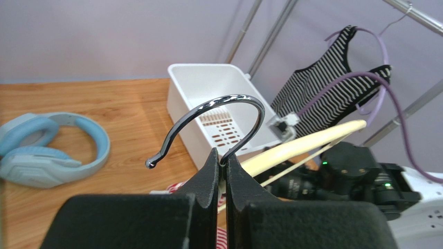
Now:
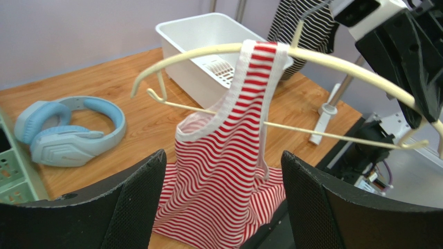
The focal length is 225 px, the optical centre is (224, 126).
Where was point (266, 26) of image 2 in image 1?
[277, 84]
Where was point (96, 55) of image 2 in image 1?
[105, 72]
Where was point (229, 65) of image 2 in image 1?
[229, 116]
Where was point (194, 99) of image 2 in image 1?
[184, 143]
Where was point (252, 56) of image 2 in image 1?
moved
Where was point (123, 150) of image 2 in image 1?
[97, 180]
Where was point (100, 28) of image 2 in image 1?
[117, 50]
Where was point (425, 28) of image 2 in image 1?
moved
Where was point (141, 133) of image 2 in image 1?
[120, 166]
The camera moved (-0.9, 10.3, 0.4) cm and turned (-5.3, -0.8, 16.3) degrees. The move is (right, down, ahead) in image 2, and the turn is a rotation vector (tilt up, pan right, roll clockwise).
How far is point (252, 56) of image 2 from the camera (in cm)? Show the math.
Match in image 1: it moved, so can't triangulate
Depth by eye ≈ 22.3 cm
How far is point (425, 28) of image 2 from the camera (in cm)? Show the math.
Match in image 1: it moved, so can't triangulate
Depth by eye ≈ 24.1 cm
